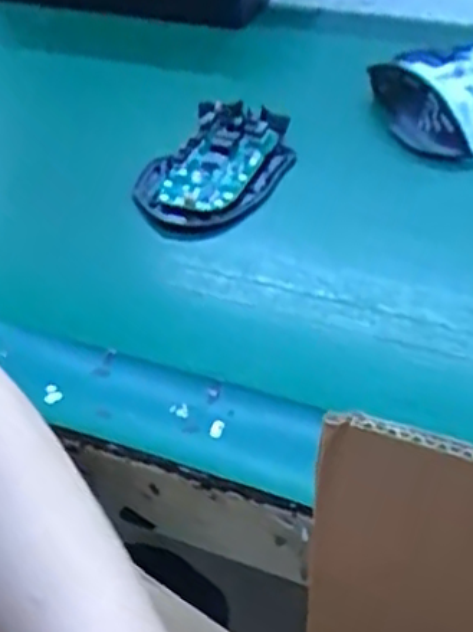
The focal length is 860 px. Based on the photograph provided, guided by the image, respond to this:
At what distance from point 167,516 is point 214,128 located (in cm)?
26.9

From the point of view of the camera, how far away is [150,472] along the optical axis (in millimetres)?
353

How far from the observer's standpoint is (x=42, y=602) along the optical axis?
27.1 cm

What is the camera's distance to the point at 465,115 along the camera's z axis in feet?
1.748

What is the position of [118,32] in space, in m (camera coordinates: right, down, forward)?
(-0.094, -0.223, 0.699)

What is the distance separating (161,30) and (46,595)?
52.8 centimetres

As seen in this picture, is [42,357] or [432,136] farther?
[432,136]

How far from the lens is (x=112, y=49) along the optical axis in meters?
0.698

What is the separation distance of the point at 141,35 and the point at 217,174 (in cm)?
22.7

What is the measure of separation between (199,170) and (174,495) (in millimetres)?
231

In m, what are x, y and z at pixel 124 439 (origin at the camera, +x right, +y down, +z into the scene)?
(-0.048, 0.052, 0.358)

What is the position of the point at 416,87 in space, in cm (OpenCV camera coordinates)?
(11.3, -14.3, 56.0)

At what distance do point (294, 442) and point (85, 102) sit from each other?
0.483m

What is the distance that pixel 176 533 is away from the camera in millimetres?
375

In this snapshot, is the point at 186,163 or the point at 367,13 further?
the point at 367,13

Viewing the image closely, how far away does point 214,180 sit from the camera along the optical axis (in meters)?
0.515

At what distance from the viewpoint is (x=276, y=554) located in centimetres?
35.0

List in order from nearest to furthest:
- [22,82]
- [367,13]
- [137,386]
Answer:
[137,386] < [367,13] < [22,82]

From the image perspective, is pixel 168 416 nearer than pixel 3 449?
No

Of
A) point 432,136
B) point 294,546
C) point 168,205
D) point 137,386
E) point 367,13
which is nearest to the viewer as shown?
point 294,546

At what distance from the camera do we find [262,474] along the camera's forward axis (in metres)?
0.327

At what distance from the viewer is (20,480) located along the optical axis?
0.954ft

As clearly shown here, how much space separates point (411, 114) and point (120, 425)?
1.019 ft
